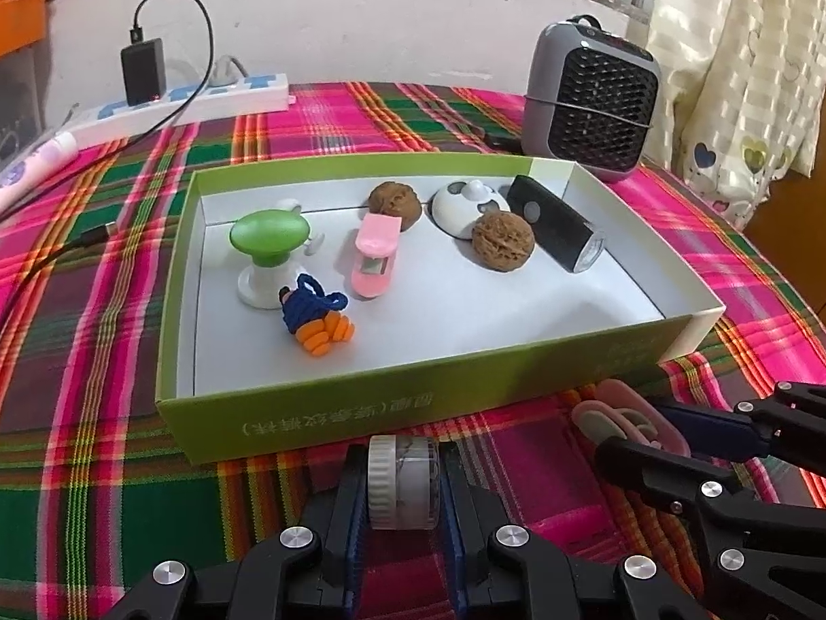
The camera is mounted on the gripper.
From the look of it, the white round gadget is 8.4 inches from the camera.
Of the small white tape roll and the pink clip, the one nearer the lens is the small white tape roll.
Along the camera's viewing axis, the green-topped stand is 6.0 inches out.
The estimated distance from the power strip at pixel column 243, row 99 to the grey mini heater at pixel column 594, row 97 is 12.3 inches.
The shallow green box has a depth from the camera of 5.2 inches.
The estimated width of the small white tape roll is 0.7 inches.
